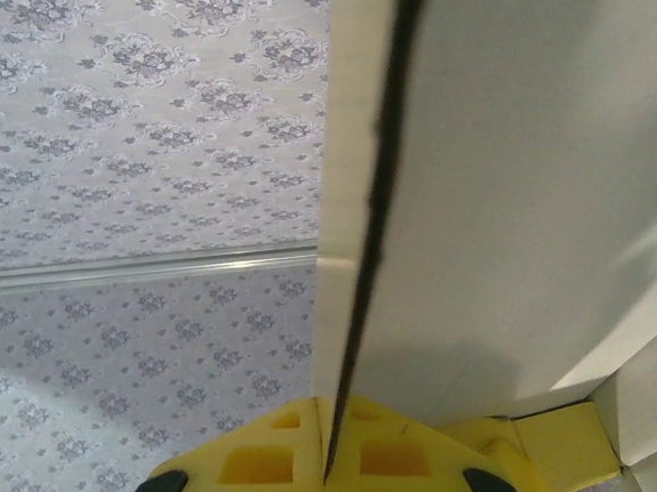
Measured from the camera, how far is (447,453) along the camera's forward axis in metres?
0.07

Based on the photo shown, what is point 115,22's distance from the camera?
0.35 metres

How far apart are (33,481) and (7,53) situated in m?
0.66

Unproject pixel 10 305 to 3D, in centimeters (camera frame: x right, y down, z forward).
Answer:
(-57.0, 10.7, 78.1)

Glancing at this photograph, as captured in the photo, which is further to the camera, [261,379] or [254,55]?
[261,379]

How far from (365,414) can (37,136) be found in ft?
1.68

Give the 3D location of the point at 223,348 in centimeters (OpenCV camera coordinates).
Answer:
(-18.9, 18.5, 79.7)

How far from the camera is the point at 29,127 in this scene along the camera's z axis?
44.4 centimetres

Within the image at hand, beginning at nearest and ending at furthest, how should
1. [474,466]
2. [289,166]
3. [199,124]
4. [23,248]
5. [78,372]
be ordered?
[474,466] < [199,124] < [289,166] < [23,248] < [78,372]

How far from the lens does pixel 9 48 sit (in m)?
0.36

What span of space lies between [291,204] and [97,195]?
275mm

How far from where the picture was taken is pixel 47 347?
2.509ft

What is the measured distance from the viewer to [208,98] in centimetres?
44.5

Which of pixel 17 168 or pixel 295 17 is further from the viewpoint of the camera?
pixel 17 168

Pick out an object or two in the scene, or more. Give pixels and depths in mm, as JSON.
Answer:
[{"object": "patterned wall", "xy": [125, 146], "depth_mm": 497}]

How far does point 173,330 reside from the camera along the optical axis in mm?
799

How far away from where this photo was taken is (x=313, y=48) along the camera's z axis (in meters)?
0.40

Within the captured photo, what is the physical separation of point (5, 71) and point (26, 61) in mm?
25
